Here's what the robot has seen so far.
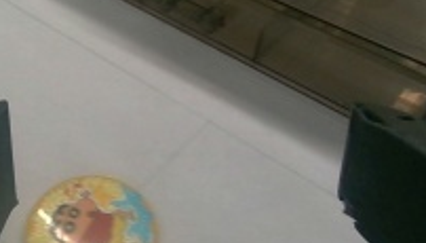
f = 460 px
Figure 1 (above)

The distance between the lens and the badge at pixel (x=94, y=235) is fifteen centimetres.
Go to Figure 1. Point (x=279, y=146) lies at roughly nineteen centimetres from the camera.
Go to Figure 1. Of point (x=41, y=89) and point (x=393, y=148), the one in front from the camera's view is point (x=393, y=148).
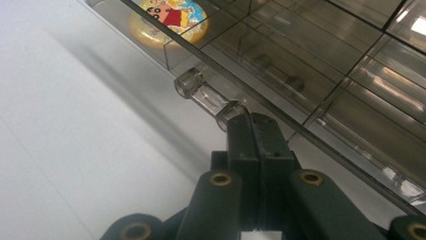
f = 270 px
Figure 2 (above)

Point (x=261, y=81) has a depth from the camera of nineteen centimetres.
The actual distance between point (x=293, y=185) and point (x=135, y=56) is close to sixteen centimetres.
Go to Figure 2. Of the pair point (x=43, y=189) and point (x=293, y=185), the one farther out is point (x=43, y=189).
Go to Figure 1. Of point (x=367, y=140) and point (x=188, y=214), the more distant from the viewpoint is point (x=188, y=214).
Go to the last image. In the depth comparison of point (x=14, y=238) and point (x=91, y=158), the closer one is point (x=14, y=238).
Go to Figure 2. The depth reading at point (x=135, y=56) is nineteen centimetres.
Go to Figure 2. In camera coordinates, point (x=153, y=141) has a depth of sixteen centimetres.
